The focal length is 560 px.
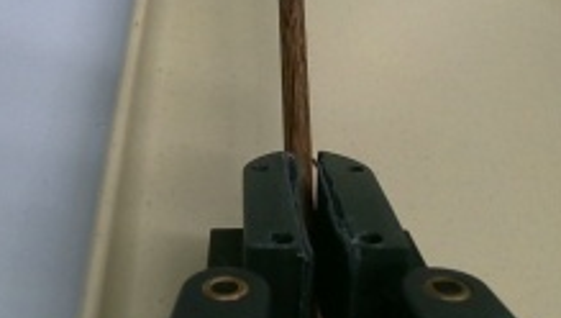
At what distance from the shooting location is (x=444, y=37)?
0.209m

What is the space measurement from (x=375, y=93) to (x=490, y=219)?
50mm

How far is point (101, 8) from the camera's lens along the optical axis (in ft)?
0.470

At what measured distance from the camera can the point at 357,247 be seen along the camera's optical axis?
0.076 meters

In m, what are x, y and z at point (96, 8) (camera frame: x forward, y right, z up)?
(0.143, -0.048, 0.039)

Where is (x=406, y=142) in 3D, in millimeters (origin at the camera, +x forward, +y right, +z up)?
(166, 37, 5)

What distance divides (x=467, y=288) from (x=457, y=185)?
3.91 inches

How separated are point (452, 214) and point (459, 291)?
3.56 inches

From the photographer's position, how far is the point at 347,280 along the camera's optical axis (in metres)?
0.078

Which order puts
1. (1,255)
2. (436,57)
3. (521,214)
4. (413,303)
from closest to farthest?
(413,303), (1,255), (521,214), (436,57)

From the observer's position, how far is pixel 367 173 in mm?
97

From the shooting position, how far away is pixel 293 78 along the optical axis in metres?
0.127

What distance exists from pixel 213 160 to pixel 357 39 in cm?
7.7

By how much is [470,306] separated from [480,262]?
0.091 metres

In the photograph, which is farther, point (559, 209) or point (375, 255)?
point (559, 209)

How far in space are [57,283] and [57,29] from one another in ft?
0.213

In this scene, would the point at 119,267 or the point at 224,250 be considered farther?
the point at 119,267

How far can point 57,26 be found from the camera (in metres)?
0.134

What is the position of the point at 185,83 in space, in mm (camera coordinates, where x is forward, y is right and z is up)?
(140, -24, 19)

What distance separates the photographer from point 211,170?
5.09 inches

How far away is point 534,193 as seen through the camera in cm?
18.1

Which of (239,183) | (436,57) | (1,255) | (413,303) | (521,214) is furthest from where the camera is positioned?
(436,57)

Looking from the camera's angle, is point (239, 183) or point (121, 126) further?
point (239, 183)
